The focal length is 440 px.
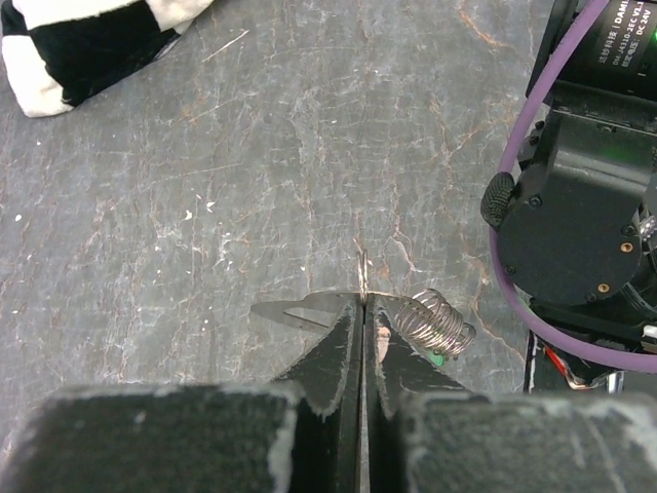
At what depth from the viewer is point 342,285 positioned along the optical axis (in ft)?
1.362

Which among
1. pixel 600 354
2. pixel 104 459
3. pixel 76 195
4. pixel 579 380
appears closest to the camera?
pixel 104 459

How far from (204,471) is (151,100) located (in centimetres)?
58.8

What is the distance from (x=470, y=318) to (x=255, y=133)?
0.998 ft

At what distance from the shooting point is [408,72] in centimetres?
48.9

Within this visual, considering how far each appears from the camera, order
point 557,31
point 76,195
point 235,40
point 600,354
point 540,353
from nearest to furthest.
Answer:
point 557,31
point 600,354
point 540,353
point 76,195
point 235,40

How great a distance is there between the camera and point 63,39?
49.9 centimetres

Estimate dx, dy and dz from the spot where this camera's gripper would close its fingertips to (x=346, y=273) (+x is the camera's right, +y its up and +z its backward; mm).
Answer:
(5, -6, -269)

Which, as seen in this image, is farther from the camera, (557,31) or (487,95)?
(487,95)

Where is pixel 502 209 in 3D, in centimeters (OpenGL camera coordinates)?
(7.6, 1.6, -18.7)

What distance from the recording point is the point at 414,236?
41.7 centimetres

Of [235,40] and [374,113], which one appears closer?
[374,113]

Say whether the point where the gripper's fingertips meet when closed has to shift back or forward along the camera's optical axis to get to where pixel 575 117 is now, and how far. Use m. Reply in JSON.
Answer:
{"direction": "forward", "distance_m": 0.031}

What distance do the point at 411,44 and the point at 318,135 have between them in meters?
0.155

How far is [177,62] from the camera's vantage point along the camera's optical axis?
565mm

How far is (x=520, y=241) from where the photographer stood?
7.15 inches

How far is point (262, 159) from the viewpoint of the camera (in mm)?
485

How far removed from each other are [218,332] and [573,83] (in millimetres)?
350

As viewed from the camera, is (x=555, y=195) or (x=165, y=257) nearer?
(x=555, y=195)

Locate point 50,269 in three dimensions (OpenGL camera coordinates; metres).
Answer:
(-0.288, -0.024, -0.488)

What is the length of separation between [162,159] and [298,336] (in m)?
0.260

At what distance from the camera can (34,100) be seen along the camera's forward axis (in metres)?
0.551

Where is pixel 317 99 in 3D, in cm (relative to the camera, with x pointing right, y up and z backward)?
(-1.1, 16.5, -50.1)

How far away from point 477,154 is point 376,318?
362 millimetres

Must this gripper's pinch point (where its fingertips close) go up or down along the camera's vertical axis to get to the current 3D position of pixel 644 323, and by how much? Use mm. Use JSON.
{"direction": "down", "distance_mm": 22}

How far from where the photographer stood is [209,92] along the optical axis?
0.535 meters

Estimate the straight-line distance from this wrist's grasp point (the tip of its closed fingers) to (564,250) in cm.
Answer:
9.0
